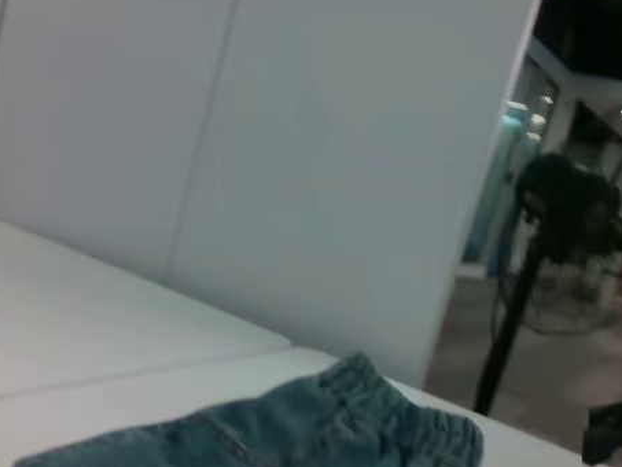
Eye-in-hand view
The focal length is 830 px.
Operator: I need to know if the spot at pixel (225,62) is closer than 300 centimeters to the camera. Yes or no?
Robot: yes
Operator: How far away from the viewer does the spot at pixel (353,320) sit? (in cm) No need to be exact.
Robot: About 103 centimeters.
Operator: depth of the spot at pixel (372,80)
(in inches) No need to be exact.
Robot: I'd estimate 41 inches.
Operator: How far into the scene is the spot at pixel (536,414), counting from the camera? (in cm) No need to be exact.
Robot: That's 299 centimeters.
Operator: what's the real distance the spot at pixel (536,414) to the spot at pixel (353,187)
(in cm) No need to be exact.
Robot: It comes to 220 centimeters.
